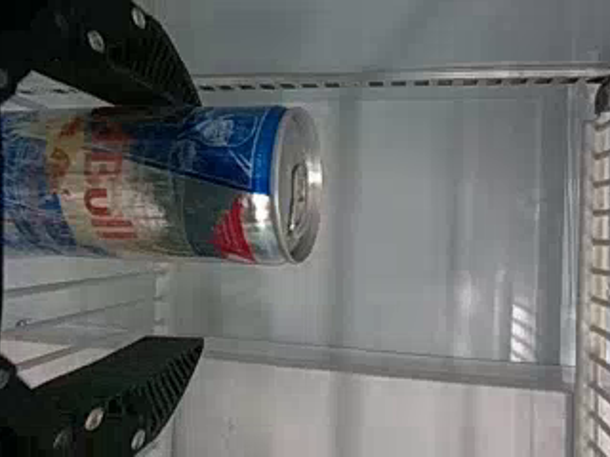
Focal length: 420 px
Query: Where along the depth axis is point 136,244, counting from the camera? Measure in millimeters. Roughly is fine.
Result: 137
Query: Judging by depth only, is point 50,179 nearer to the viewer than point 399,141? Reply YES or NO.
Result: YES
Query: So how far away from us is point 498,347 in this picture? Measure in millimeters. Roughly is fine.
Result: 263
Query: What is the depth value of point 378,324? Measure in millimeters. Roughly is fine.
Result: 285
